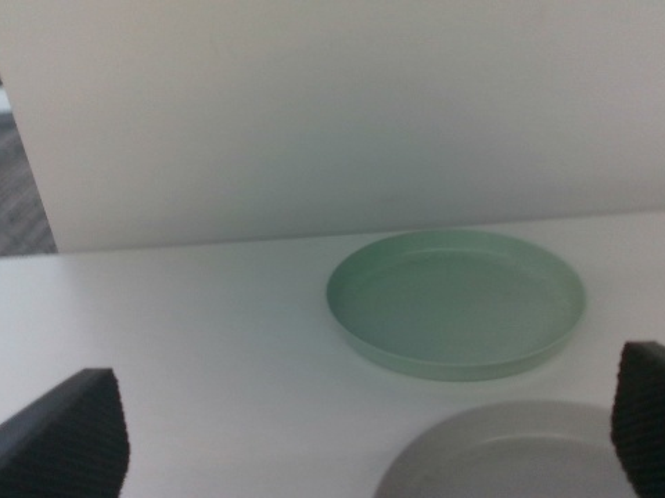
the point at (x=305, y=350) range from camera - 17.2 inches.
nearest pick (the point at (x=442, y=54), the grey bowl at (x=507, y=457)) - The grey bowl at (x=507, y=457).
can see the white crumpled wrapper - No.
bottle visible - No.
